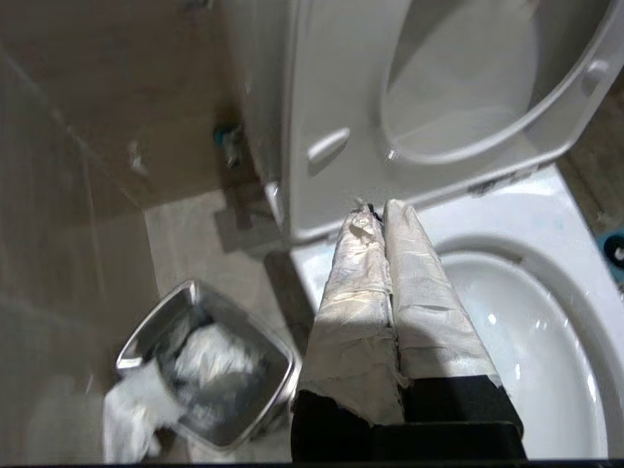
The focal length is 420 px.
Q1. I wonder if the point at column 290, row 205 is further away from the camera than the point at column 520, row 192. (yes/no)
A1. no

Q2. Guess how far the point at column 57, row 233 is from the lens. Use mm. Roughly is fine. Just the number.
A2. 567

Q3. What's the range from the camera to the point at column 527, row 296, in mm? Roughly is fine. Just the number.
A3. 593

